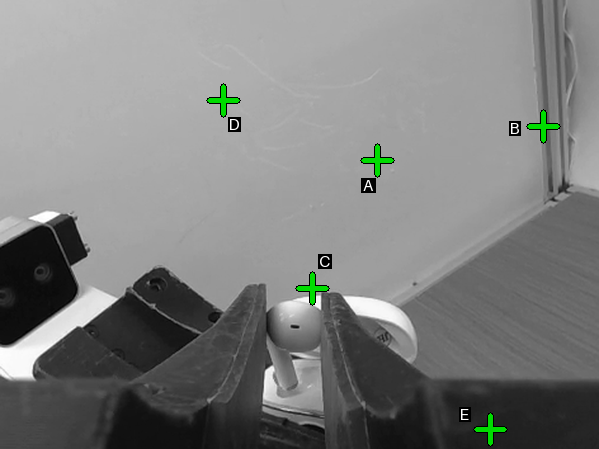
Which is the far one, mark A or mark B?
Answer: mark B
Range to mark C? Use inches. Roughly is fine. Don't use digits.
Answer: twenty-eight inches
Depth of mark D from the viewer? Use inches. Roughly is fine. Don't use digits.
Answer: twenty-three inches
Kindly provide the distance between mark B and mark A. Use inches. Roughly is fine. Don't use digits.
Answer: thirteen inches
